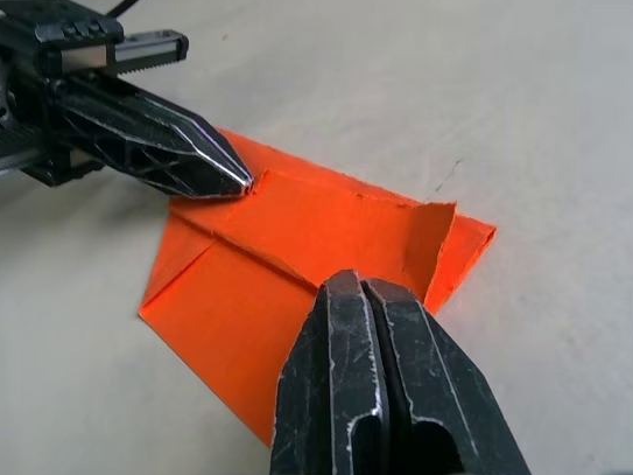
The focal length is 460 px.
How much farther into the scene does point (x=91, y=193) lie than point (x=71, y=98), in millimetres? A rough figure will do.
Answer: 52 mm
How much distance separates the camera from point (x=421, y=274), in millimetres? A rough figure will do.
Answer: 115 mm
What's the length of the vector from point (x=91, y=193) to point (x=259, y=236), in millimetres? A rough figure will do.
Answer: 100 mm
